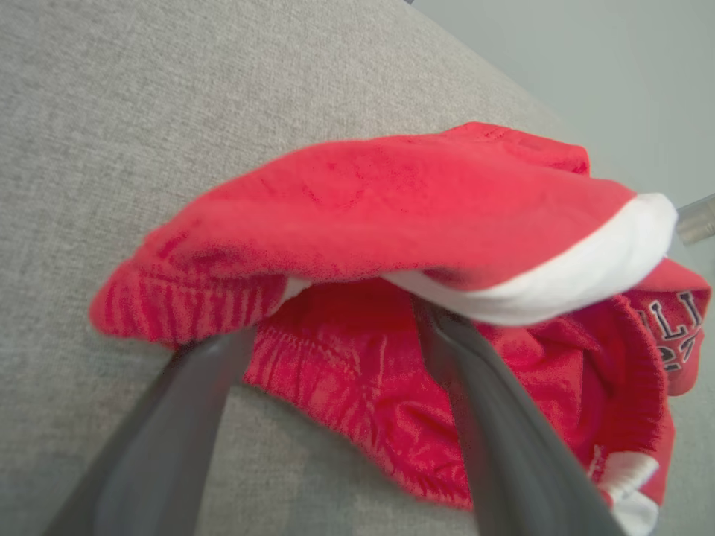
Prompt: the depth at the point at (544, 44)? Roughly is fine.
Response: 66 cm

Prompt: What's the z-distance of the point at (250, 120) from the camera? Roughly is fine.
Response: 13 cm

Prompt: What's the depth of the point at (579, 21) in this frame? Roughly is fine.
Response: 63 cm

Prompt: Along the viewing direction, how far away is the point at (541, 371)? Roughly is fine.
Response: 14 cm

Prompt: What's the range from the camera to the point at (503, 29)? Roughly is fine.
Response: 64 cm

